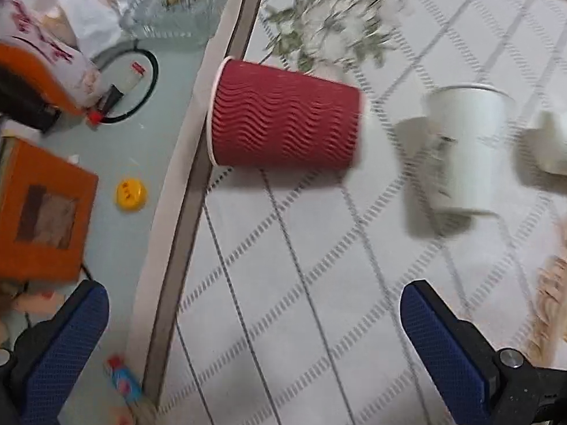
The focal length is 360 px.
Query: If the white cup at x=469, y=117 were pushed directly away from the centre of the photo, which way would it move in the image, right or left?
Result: right
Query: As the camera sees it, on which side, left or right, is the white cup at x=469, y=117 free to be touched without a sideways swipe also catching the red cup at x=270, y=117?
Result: right
